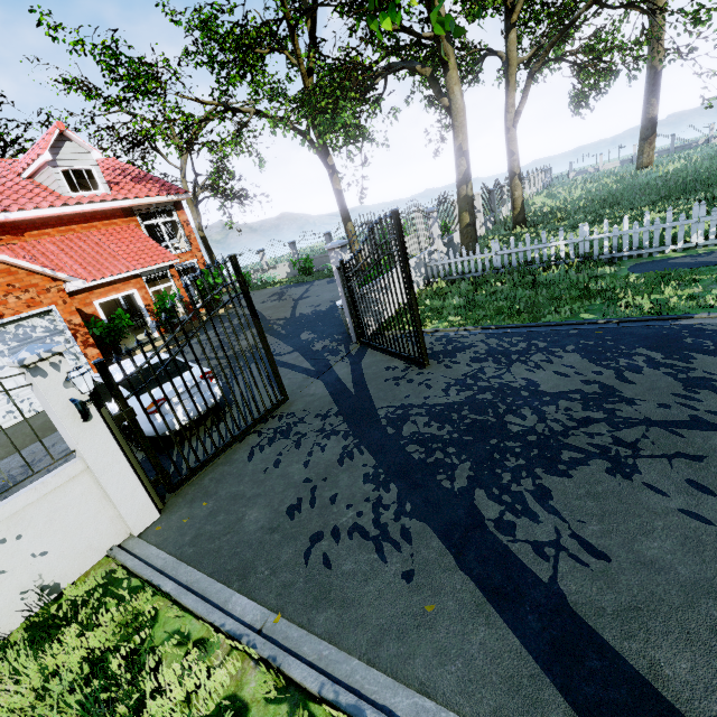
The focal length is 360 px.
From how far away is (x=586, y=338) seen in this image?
6.47 meters

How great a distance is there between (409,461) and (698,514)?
2.74m

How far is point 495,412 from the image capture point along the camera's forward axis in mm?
5102

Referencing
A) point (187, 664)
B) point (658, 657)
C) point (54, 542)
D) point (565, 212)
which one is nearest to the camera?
point (658, 657)

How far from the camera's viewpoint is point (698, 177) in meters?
16.7

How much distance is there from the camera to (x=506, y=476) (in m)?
3.98

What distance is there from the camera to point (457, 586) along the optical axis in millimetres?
3023

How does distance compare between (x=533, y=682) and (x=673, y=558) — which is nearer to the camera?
(x=533, y=682)

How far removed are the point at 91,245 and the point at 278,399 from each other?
46.1 ft

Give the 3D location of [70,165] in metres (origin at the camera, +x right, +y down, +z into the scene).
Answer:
(-12.33, -8.26, 15.32)

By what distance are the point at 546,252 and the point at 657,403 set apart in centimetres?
771

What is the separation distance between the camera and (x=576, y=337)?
6.61 m

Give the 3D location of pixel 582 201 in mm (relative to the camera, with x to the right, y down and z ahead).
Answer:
(12498, -8802, 20047)

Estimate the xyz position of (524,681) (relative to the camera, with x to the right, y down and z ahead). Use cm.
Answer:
(109, 213, 236)

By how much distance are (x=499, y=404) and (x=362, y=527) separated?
2708mm

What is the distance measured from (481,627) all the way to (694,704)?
119 centimetres

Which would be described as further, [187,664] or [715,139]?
[715,139]

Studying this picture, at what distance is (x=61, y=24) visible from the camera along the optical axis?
11.6 metres

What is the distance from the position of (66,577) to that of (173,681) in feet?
7.53

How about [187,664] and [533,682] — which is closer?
[533,682]

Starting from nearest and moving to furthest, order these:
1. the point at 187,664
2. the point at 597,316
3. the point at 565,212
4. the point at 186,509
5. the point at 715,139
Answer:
the point at 187,664, the point at 186,509, the point at 597,316, the point at 565,212, the point at 715,139

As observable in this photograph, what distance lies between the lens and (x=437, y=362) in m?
7.14

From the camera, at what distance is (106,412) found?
4.51 metres
